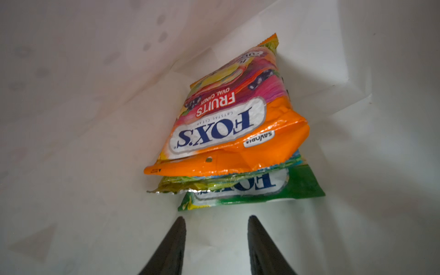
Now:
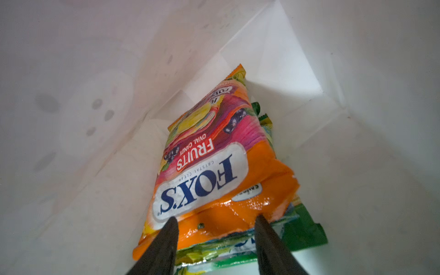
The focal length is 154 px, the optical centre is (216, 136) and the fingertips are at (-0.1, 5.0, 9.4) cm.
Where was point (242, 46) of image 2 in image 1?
[281, 17]
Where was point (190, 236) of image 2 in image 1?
[199, 168]
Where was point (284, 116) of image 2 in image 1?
[305, 96]
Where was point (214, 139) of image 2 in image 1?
[237, 93]
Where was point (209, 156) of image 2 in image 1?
[229, 107]
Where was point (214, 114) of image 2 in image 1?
[241, 72]
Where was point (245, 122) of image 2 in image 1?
[270, 80]
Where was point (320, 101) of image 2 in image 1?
[343, 88]
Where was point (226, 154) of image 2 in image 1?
[246, 107]
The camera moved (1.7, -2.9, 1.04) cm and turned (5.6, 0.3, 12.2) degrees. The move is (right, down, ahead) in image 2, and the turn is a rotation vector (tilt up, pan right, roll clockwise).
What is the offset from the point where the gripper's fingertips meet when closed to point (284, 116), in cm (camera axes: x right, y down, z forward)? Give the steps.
Same point in image 1: (305, 96)
Lens distortion: small
Without the rotation = (305, 96) rotated by (-5.6, -0.3, -12.2) degrees = (293, 95)
Disparity in y = 95 - 116 = -21 px
Pixels from centre = 95 - 136 = -41 px
Depth = (focal length * move down - pixels from centre * move ahead) / disparity = (154 * (-2.9) - (-41) * 1.04) / (-21) = (-446.6 - (-42.64)) / (-21) = -403.96 / (-21) = 19.2 cm
Right of the camera = (x - centre x) * depth / focal length = (284 - 216) * 19.2 / 154 = 8.5 cm
Down from the camera = (y - centre y) * depth / focal length = (116 - 136) * 19.2 / 154 = -2.5 cm
Offset = (right, down, depth) - fingertips = (8.5, -2.5, 19.2) - (-0.1, 5.0, 9.4) = (8.6, -7.5, 9.8) cm
Would the fingertips close on that exact spot? no
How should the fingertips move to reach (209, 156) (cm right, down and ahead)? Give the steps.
Same point in image 1: (229, 107)
Lens distortion: small, but non-square pixels can throw off triangulation
Depth by eye: about 13.1 cm
Right of the camera = (x - centre x) * depth / focal length = (209 - 216) * 13.1 / 154 = -0.6 cm
Down from the camera = (y - centre y) * depth / focal length = (156 - 136) * 13.1 / 154 = 1.7 cm
Offset = (right, down, depth) - fingertips = (-0.6, 1.7, 13.1) - (-0.1, 5.0, 9.4) = (-0.5, -3.3, 3.7) cm
Would the fingertips close on that exact spot? no
